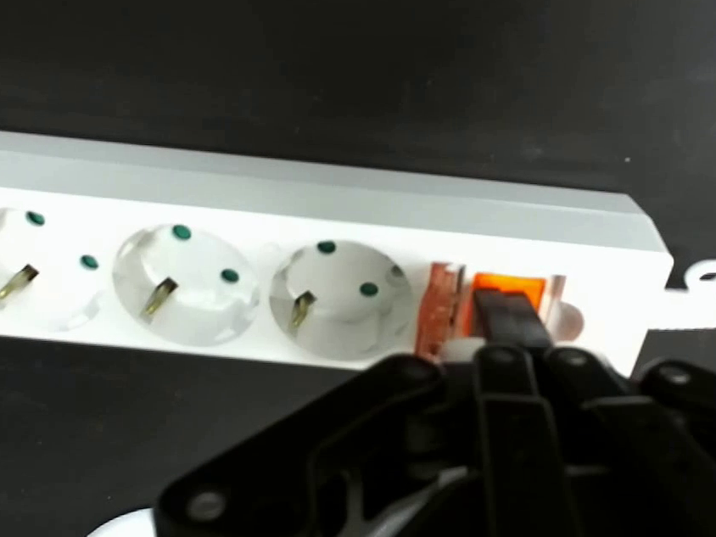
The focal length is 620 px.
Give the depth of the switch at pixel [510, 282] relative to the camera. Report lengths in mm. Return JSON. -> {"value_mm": 166}
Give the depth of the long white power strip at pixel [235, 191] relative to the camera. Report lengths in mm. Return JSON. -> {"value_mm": 169}
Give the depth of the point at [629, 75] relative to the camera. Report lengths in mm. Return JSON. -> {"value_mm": 170}
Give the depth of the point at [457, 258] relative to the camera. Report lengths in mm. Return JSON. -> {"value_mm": 161}
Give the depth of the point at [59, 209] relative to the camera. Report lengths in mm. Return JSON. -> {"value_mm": 162}
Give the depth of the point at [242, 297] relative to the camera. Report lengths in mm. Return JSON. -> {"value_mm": 190}
